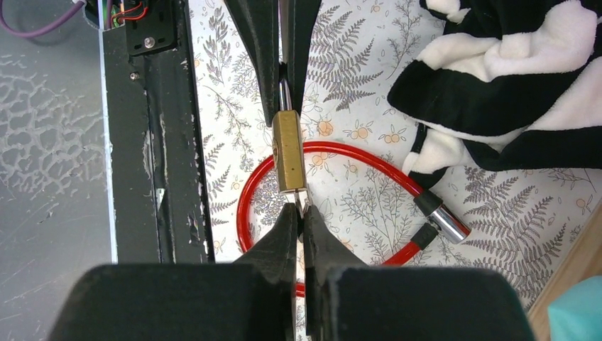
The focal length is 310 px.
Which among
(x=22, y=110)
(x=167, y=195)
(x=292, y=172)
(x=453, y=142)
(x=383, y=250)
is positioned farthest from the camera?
(x=22, y=110)

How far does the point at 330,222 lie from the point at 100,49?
39.9 centimetres

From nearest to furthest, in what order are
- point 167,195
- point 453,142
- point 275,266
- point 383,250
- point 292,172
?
point 275,266, point 292,172, point 453,142, point 383,250, point 167,195

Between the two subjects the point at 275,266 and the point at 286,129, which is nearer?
the point at 275,266

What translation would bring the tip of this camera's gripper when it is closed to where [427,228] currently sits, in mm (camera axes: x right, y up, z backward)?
(127, -37, -163)

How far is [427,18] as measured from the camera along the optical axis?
1.179ft

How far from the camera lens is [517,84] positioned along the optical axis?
247 millimetres

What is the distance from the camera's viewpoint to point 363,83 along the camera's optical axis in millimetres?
362

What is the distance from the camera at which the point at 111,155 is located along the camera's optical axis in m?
0.40

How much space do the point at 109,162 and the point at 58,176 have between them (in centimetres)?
7.9

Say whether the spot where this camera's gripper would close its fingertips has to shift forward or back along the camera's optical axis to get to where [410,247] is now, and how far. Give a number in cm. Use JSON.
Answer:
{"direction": "forward", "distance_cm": 16.5}

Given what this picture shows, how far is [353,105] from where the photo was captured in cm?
36.0

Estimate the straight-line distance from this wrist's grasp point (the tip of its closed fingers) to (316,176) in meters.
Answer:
0.21

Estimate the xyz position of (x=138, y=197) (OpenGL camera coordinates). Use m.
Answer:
(-0.208, -0.029, -0.385)

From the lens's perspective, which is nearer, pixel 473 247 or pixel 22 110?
pixel 473 247

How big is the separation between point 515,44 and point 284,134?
0.25 meters

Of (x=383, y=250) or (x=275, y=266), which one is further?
(x=383, y=250)

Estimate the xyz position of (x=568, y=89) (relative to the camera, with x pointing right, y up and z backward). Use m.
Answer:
(0.213, 0.068, -0.245)

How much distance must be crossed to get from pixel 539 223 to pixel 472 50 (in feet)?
0.62

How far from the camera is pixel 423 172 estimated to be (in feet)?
1.01

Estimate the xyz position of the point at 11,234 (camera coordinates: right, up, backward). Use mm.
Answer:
(-394, -82, -409)

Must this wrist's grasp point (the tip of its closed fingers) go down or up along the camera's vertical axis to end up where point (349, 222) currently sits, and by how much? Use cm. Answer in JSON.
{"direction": "down", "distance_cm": 3.5}

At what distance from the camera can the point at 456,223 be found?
30.5cm

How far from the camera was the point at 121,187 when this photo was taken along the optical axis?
1.281ft

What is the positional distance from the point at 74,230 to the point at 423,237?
1.400 ft

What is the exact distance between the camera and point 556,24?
24.1 centimetres

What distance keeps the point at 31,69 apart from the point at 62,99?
2.98 inches
